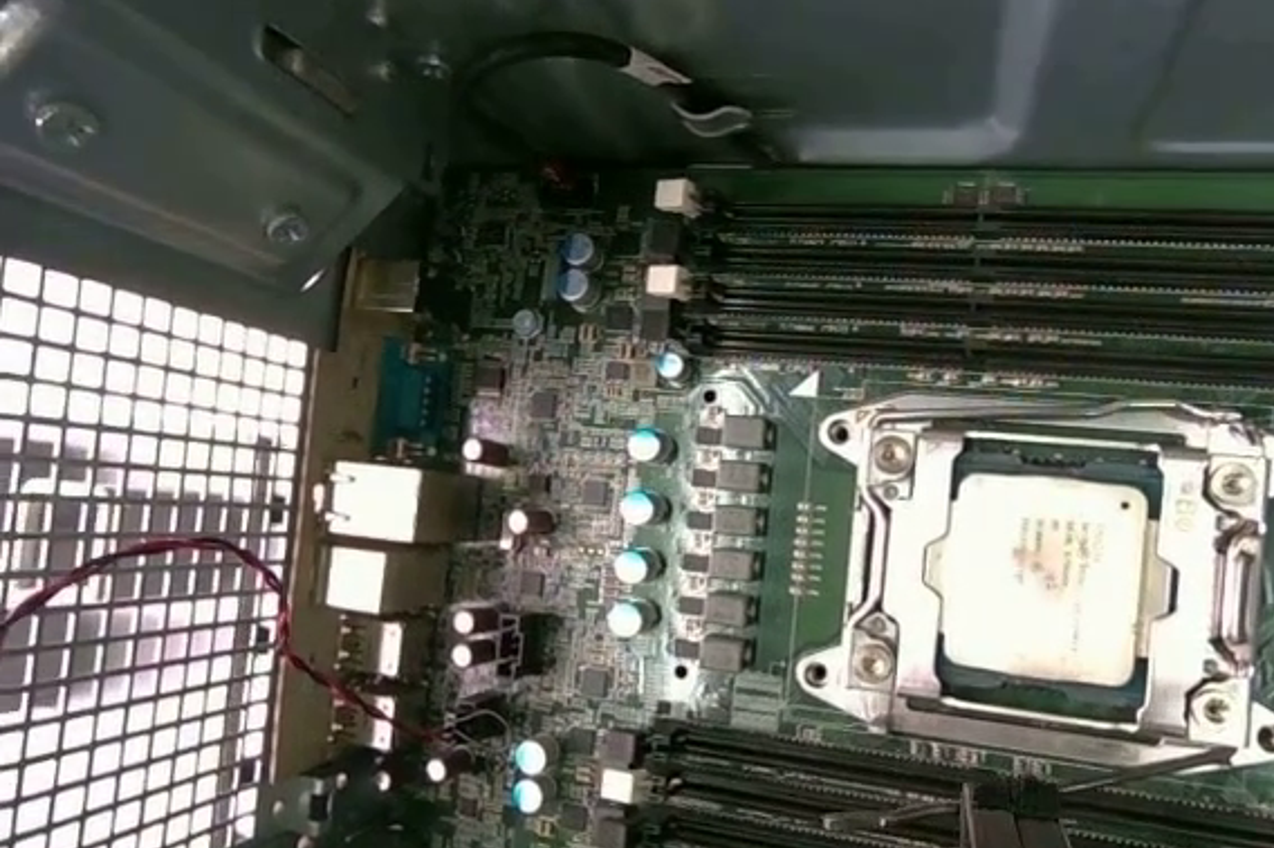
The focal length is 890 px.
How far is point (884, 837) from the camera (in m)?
0.195
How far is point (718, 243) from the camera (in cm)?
20.8
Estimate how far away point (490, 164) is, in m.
0.223
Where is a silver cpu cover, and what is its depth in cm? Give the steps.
Pixel: (1035, 573)
Edges: (851, 563), (1259, 592)
Apparent span = √((1259 − 851)² + (592 − 563)²) = 409 px
Actual span ≈ 8.2 cm
Distance from the camera = focal length × actual span / apparent span = 890 × 8.2 / 409 = 17.8 cm
